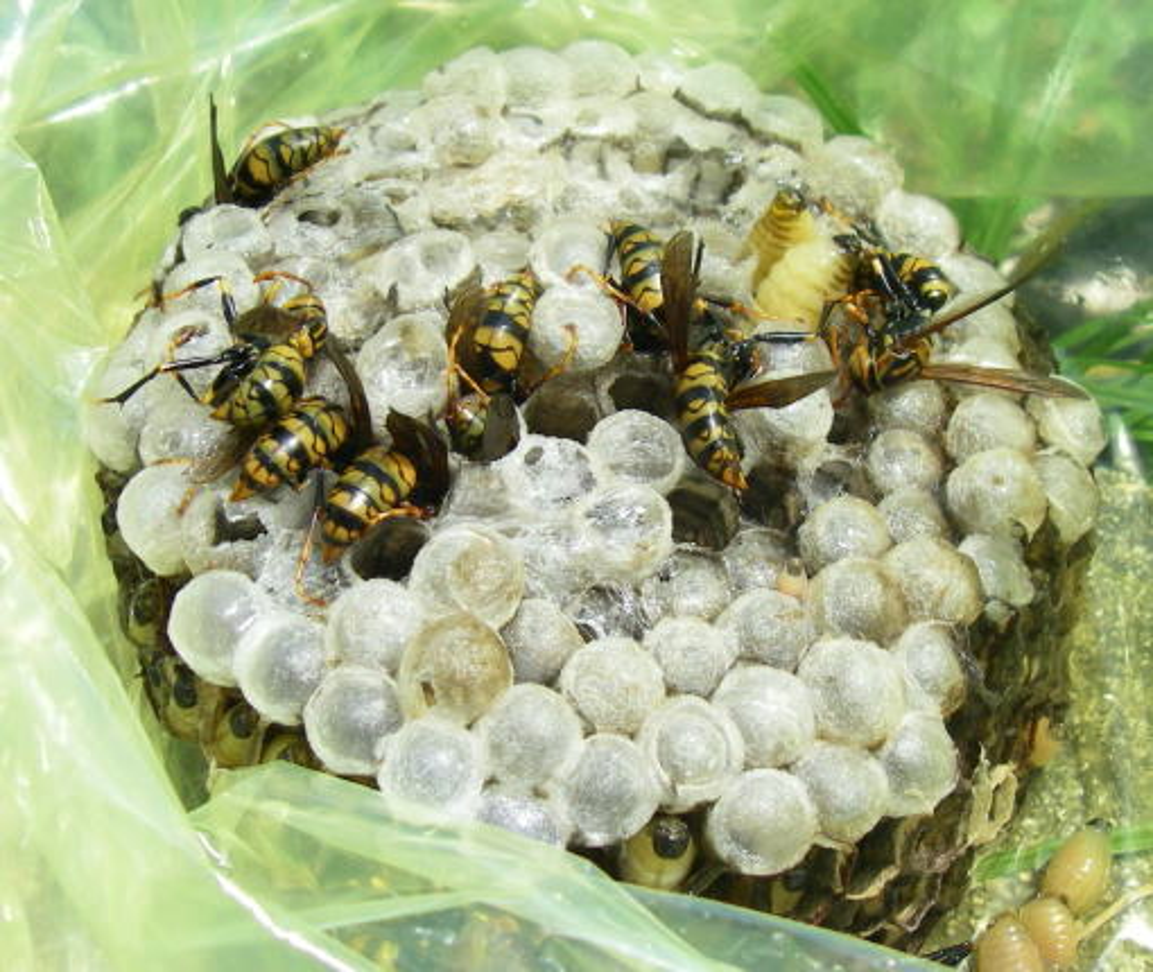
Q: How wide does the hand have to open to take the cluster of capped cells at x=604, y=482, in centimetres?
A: 5.4 centimetres
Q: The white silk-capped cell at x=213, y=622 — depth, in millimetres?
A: 137 millimetres
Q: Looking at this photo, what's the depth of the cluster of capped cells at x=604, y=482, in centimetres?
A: 14.0 centimetres
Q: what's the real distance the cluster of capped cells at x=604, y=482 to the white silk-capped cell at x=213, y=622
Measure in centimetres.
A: 2.4 centimetres
